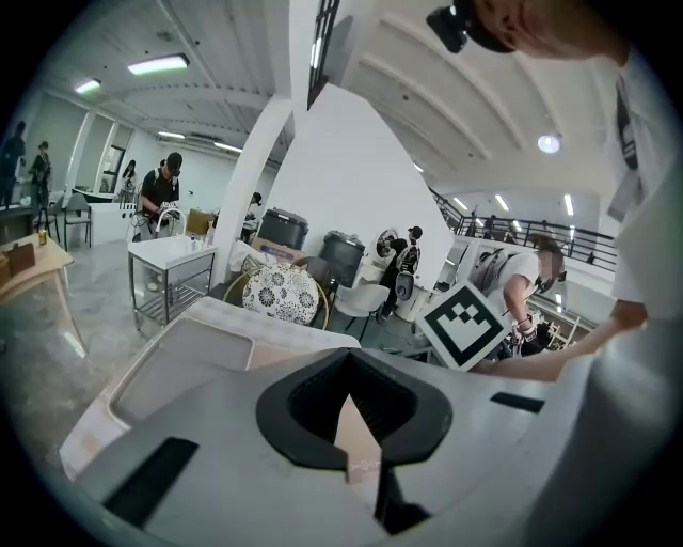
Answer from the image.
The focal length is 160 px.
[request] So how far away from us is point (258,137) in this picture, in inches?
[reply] 50.8
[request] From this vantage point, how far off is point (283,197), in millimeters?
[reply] 2242
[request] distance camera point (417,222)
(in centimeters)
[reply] 287.9
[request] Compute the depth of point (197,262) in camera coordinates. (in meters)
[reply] 1.068
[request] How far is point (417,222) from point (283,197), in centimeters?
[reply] 243.3
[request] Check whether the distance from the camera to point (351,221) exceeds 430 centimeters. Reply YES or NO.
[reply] NO
